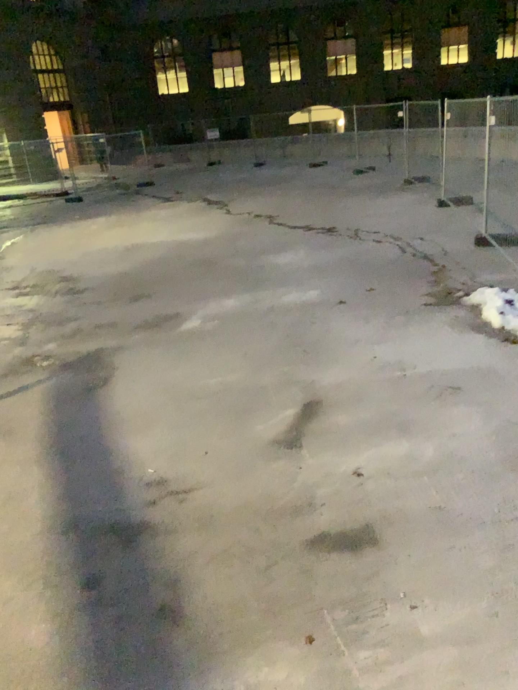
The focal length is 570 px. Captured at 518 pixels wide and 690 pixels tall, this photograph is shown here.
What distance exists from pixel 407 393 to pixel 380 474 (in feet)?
3.23

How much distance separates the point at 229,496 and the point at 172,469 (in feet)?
1.65

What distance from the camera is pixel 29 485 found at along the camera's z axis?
3721mm

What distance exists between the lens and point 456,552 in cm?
287

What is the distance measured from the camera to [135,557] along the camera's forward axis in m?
3.05

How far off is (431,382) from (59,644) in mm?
3052

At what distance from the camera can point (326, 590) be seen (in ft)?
9.02

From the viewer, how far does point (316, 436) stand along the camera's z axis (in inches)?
155

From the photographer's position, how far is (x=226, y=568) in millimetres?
2926

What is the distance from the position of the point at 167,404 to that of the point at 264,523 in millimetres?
1629

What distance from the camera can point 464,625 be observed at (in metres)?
2.50

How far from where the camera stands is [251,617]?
8.70ft

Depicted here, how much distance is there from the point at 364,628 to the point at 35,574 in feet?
5.60

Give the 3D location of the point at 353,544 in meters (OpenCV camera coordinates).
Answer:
(0.50, 1.08, 2.99)

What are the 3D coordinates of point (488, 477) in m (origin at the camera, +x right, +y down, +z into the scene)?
(1.35, 0.82, 3.36)

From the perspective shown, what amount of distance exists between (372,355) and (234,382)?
3.94 feet

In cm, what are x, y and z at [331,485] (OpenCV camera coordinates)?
(44, 89, 345)

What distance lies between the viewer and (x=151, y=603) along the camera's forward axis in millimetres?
2764
